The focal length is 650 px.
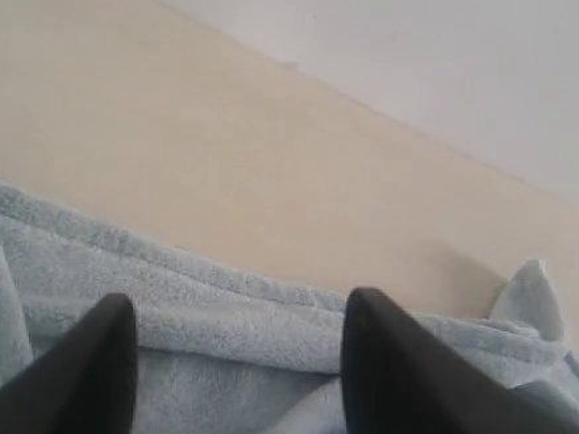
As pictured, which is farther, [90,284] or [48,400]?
[90,284]

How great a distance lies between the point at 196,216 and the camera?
45.0cm

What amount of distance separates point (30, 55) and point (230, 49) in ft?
0.814

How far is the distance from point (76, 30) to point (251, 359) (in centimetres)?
30.0

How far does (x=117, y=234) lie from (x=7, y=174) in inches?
2.87

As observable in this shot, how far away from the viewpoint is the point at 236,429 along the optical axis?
359 millimetres

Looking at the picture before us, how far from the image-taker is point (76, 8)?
527 millimetres

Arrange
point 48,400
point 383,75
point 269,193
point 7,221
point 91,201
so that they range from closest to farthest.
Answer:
point 48,400, point 7,221, point 91,201, point 269,193, point 383,75

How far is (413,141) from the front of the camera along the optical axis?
787 mm

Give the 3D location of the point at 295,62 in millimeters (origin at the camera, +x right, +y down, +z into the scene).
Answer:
(6, -170, 711)

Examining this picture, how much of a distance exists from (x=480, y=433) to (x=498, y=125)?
81.3 cm

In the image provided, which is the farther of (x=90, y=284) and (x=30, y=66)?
(x=30, y=66)

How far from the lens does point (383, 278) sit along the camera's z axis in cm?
54.7

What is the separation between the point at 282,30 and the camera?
2.226 ft

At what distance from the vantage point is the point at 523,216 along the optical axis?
836mm

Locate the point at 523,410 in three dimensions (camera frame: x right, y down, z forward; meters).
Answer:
(0.027, 0.023, 0.080)

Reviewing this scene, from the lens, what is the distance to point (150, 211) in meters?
0.423

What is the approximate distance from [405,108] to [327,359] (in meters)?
0.438

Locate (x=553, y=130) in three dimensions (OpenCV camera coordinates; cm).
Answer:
(33.6, -11.1, 86.0)

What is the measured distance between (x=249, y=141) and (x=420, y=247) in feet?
0.634

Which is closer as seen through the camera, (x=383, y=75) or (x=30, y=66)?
(x=30, y=66)

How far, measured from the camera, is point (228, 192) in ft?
1.612

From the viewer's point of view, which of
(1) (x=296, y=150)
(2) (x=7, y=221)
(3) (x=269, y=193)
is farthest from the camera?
(1) (x=296, y=150)
